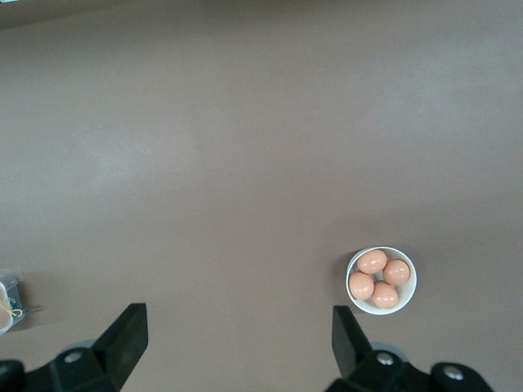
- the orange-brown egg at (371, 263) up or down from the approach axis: down
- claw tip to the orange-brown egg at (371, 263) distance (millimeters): 417
